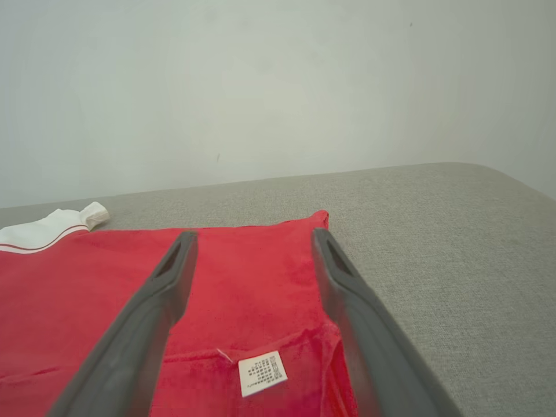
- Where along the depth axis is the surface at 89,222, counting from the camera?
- Around 34.1 cm.
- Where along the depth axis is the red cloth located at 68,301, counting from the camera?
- Around 22.7 cm.
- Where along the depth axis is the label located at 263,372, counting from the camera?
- Around 15.8 cm.
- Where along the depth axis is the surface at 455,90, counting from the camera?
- Around 55.9 cm.
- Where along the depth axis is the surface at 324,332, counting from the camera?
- Around 18.0 cm.
